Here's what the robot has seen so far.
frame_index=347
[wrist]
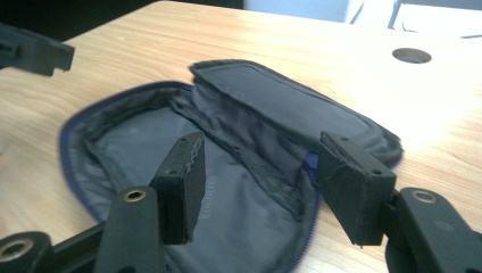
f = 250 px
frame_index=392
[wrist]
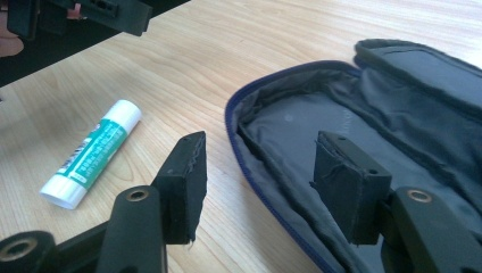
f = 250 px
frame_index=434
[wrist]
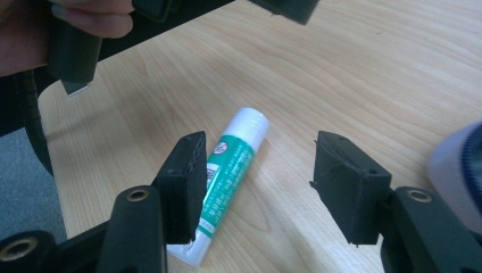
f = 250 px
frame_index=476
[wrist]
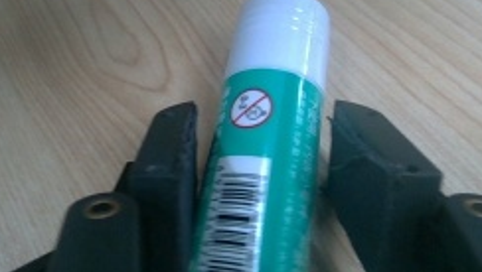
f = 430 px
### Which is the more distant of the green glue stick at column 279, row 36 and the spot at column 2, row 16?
spot at column 2, row 16

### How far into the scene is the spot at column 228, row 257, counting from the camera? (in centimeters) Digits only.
7.1

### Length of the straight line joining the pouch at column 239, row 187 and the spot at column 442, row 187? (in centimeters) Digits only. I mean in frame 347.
16.2

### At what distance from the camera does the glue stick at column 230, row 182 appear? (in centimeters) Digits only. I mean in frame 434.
13.6

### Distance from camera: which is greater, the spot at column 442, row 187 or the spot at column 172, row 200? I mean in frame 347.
spot at column 442, row 187

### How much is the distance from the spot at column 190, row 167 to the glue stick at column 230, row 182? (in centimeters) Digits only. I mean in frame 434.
6.2

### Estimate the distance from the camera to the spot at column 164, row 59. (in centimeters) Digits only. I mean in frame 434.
26.0

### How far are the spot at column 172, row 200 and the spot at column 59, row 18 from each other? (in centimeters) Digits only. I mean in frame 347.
66.5

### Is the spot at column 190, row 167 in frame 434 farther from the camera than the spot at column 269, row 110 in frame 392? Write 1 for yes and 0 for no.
0

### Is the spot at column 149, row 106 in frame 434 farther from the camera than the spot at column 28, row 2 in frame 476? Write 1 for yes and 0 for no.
1

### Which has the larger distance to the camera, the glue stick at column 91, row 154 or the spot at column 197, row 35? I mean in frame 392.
spot at column 197, row 35

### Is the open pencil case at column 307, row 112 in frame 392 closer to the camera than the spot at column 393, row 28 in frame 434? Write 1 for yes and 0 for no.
1

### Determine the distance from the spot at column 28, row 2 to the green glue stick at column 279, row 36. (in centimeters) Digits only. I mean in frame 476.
9.6

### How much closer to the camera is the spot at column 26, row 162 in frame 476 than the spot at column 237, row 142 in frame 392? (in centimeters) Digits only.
4.6

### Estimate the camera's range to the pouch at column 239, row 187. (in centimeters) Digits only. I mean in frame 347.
19.6

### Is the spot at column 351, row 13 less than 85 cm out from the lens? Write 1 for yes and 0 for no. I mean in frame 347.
0

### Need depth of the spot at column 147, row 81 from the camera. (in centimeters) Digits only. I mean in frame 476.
12.5

